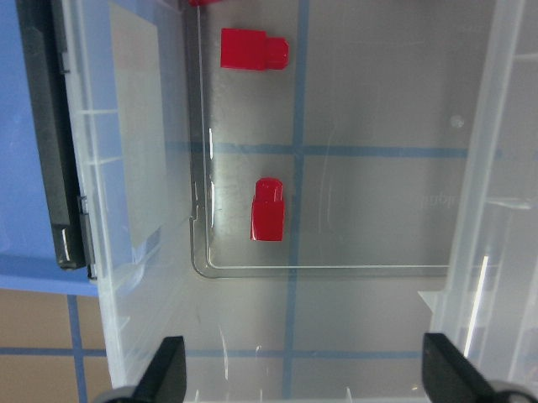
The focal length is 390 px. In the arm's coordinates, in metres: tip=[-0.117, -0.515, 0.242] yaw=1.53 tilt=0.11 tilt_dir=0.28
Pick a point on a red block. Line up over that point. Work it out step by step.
Red block: pixel (267, 203)
Spot straight below the gripper: (278, 216)
Error right in the picture ≈ -0.010 m
Error up in the picture ≈ 0.013 m
Picture right, in the arm's axes = (cos(yaw), sin(yaw)) = (cos(1.53), sin(1.53)) = (0.041, 0.999)
Picture up, in the arm's axes = (-sin(yaw), cos(yaw)) = (-0.999, 0.041)
Move = error right × picture right + error up × picture up = -0.010 × (0.041, 0.999) + 0.013 × (-0.999, 0.041) = (-0.013, -0.009) m
Goal = tip + move = (-0.117, -0.515) + (-0.013, -0.009) = (-0.130, -0.524) m
Distance to move = √((-0.013)² + (-0.009)²) = 0.016 m
Already lined up (within 0.02 m)? 0.016 < 0.02, so yes
